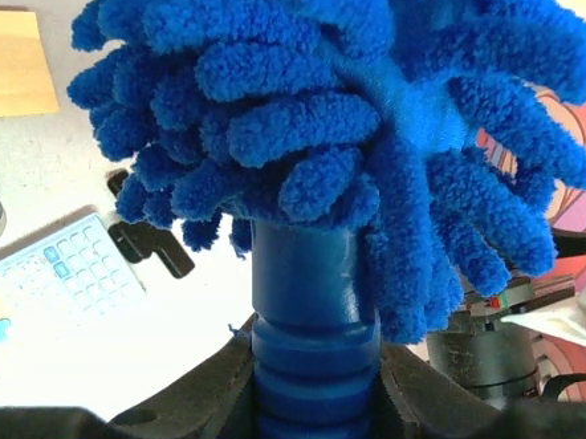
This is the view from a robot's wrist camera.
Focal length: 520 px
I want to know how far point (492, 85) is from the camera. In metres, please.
0.080 m.
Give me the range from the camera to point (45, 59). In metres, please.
0.426 m.
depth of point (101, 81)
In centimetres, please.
9.2 cm.
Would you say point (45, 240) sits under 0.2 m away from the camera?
No.
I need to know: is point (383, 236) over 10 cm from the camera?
No.
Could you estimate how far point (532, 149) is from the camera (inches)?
3.1 in.
